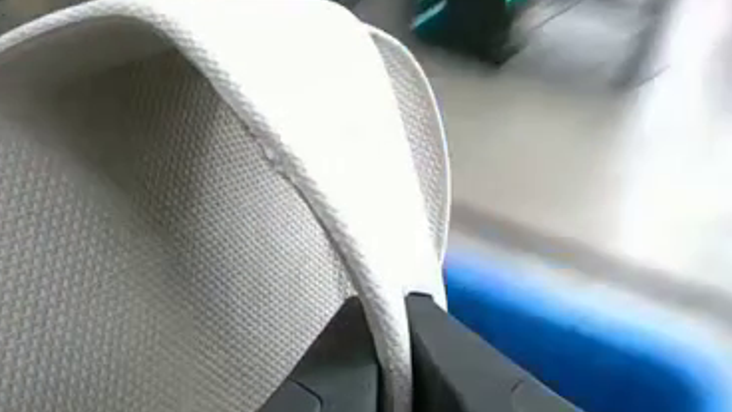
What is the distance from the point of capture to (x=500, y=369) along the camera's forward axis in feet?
0.254

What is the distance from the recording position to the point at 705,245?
227.8 centimetres

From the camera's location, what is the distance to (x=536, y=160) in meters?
2.540

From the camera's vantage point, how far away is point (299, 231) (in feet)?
0.468

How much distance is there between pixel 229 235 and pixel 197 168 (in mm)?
16

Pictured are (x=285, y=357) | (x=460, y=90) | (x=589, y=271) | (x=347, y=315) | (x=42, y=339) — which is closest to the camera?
(x=347, y=315)

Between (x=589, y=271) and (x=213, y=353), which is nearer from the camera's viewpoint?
(x=213, y=353)

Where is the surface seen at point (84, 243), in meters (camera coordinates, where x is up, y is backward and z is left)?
(-0.007, -0.123, 0.055)

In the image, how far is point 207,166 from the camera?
13.3cm

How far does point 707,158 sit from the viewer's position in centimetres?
268.4

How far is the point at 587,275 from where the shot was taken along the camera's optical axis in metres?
2.098

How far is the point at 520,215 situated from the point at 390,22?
1.426 m

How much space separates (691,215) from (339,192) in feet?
8.474

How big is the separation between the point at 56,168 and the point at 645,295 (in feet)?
7.146

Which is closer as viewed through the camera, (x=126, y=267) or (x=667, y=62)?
(x=126, y=267)

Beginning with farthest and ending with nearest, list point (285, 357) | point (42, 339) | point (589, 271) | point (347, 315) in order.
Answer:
point (589, 271) → point (285, 357) → point (42, 339) → point (347, 315)

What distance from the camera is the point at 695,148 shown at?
2.723 metres

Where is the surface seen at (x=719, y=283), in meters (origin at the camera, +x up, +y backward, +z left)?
(-0.254, -2.151, -1.149)

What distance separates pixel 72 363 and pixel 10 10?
3496mm

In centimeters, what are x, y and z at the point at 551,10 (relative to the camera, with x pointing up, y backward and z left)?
(99.9, -335.9, -94.7)

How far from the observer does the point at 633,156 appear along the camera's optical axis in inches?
103.36

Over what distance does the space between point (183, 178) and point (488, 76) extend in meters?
2.977
